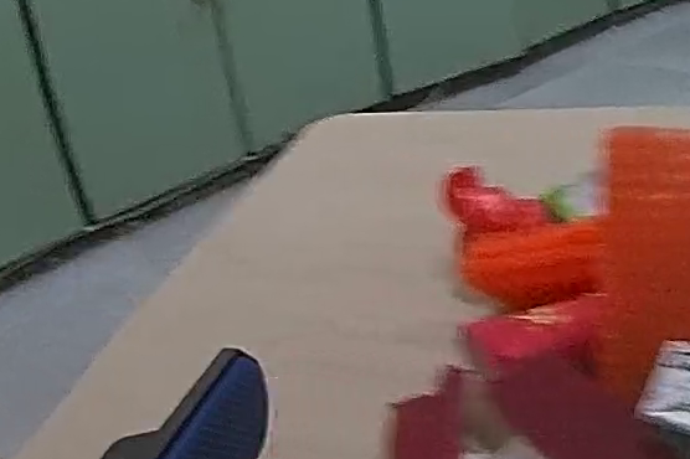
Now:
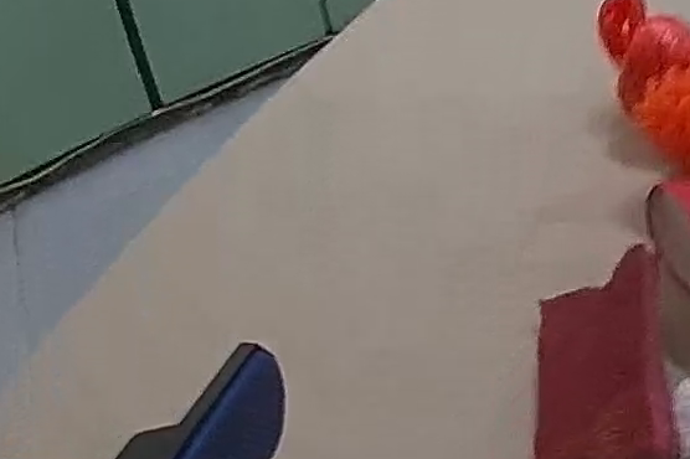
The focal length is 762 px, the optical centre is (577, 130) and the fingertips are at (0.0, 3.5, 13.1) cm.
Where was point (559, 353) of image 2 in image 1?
[400, 438]
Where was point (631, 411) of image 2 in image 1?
out of view
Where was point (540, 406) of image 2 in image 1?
out of view
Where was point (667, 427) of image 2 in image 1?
out of view
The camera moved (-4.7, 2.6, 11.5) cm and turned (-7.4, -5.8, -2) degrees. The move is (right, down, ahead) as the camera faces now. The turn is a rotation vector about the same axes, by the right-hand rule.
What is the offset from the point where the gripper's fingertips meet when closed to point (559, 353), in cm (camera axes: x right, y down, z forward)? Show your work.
Match in image 1: (400, 438)
Lens distortion: too large to triangulate
Depth by eye ≈ 23.5 cm
Right of the camera ≈ -0.6 cm
Down from the camera ≈ 7.1 cm
Offset = (right, down, depth) - fingertips = (-0.6, 7.1, 23.5) - (0.0, 3.5, 13.1) = (-0.6, 3.6, 10.4) cm
Is that point where the fingertips would close? no
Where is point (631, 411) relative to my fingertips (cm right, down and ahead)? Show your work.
Match in image 1: out of view, so can't triangulate
Depth by eye ≈ 19.5 cm
Right of the camera ≈ 1.4 cm
Down from the camera ≈ 7.6 cm
Offset = (right, down, depth) - fingertips = (1.4, 7.6, 19.5) - (0.0, 3.5, 13.1) = (1.4, 4.1, 6.4) cm
Is that point where the fingertips would close? no
